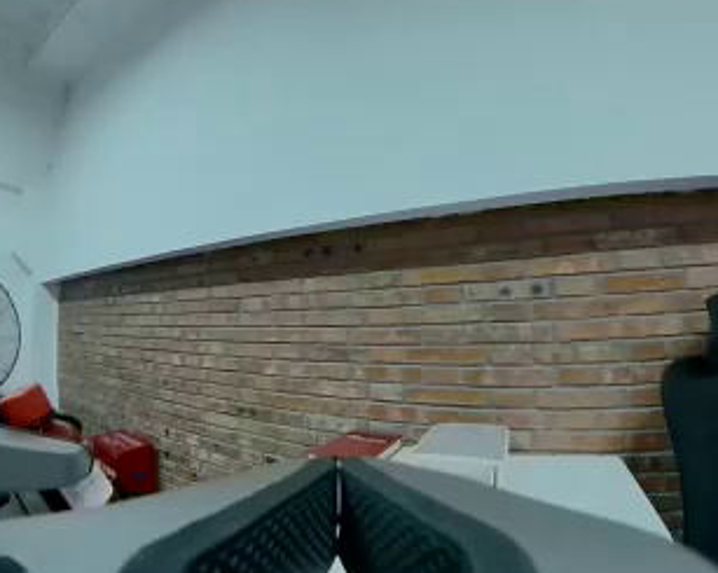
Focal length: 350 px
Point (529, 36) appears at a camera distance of 76.8 cm.
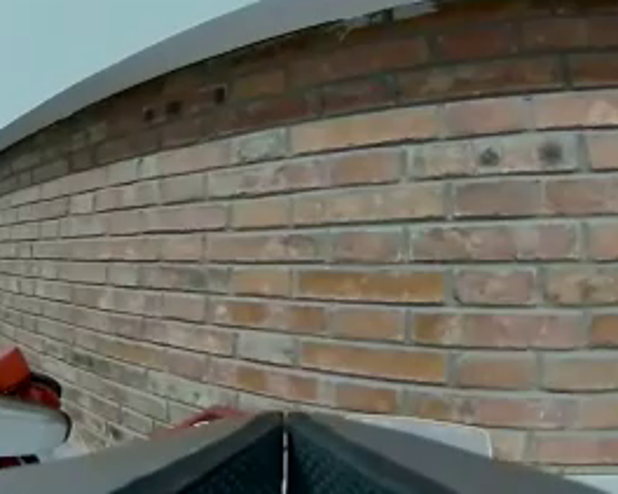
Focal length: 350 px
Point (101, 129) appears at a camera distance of 73.3 cm.
